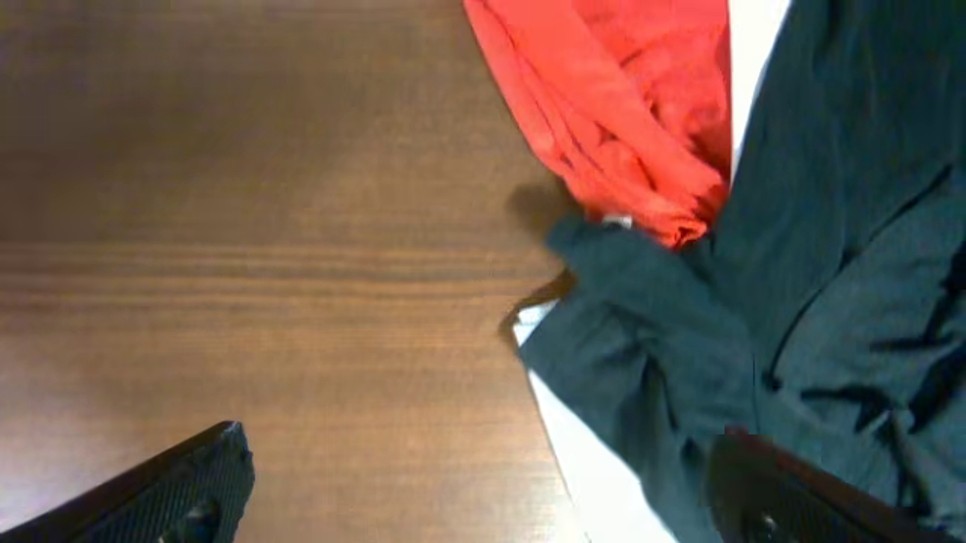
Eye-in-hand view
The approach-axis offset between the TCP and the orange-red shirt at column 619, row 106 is 21 cm.
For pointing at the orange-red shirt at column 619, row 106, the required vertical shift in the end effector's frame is up.
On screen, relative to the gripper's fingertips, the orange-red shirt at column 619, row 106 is higher.
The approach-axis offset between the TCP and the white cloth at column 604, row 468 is 12 cm.
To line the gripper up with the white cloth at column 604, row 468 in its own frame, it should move 7 cm to the right and 14 cm down.
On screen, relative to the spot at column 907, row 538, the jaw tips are higher.
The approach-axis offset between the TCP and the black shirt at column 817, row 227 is 19 cm.
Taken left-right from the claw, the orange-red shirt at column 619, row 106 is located 8 cm to the right.
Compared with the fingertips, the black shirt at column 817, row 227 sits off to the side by 19 cm to the right.
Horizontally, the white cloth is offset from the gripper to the right.
